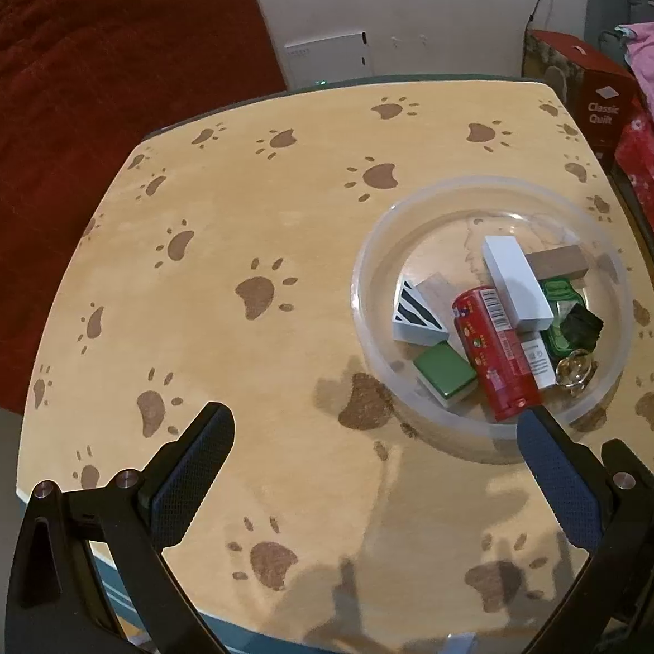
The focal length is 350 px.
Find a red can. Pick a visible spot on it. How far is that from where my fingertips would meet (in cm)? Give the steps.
Where the fingertips would meet: at (372, 397), depth ≈ 13.1 cm
Red can: at (492, 345), depth ≈ 21.0 cm
Forward = object depth − fingertip depth = 21.0 − 13.1 = 7.9 cm
Right of the fingertips ≈ 7.6 cm
Down from the fingertips ≈ -1.0 cm
Total distance = √(forward² + right² + down²) = √(7.9² + 7.6² + (-1.0)²) = 11.0 cm
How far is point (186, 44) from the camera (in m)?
0.641
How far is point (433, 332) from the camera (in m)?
0.236
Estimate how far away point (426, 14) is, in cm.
113.7
